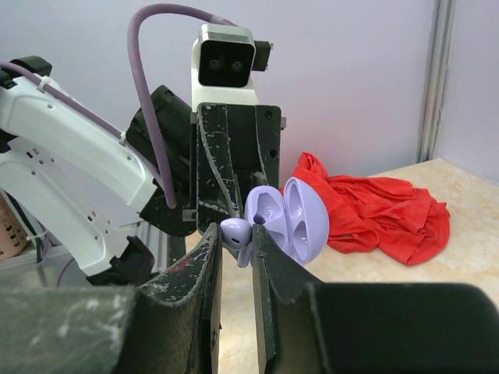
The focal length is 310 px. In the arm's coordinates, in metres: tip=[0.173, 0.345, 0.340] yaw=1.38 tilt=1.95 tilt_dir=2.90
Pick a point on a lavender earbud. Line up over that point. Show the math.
Lavender earbud: at (236, 229)
Spot straight below the gripper: (241, 230)
Offset right in the picture ≈ -0.001 m
Offset up in the picture ≈ -0.007 m
Picture right, in the arm's axes = (cos(yaw), sin(yaw)) = (cos(1.38), sin(1.38)) = (0.190, 0.982)
Picture up, in the arm's axes = (-sin(yaw), cos(yaw)) = (-0.982, 0.190)
Move = offset right * picture right + offset up * picture up = -0.001 * (0.190, 0.982) + (-0.007) * (-0.982, 0.190) = (0.007, -0.002) m
Goal = tip + move = (0.173, 0.345) + (0.007, -0.002) = (0.180, 0.343) m
Distance to move = sqrt(0.007^2 + (-0.002)^2) = 0.007 m
Lined up before moving (within 0.02 m)? 0.007 < 0.02, so yes
